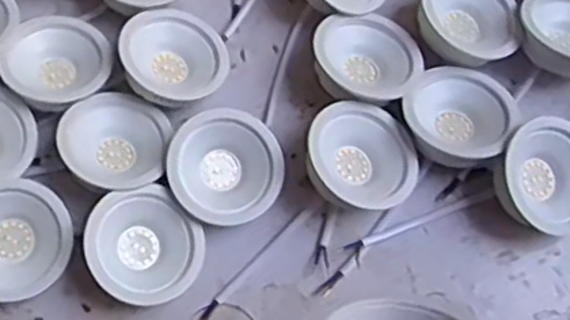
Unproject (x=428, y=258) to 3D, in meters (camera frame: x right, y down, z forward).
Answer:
(0.090, 0.062, 0.498)

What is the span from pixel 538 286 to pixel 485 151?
95 millimetres

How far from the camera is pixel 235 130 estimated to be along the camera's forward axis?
490 mm

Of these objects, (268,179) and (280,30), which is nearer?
(268,179)

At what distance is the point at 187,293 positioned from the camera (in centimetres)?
48.2

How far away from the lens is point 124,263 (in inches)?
18.46

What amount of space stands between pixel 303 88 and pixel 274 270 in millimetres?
125

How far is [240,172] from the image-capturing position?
49.1 cm

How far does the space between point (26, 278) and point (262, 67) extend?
0.686 ft

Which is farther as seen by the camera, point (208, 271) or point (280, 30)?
point (280, 30)

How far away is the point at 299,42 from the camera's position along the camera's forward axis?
1.742 ft

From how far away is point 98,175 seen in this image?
464mm

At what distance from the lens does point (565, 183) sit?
50.6 centimetres

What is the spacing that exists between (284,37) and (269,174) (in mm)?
108

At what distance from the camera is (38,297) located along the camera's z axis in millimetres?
477

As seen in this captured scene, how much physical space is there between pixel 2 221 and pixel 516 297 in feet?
1.070

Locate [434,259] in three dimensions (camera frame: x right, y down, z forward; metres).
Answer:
(0.094, 0.063, 0.499)

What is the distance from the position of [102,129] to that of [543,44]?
11.45 inches

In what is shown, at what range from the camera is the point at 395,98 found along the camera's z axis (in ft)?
1.643

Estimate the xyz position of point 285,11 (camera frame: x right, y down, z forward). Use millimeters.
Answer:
(0, -106, 544)

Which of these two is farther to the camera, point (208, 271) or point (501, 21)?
point (501, 21)
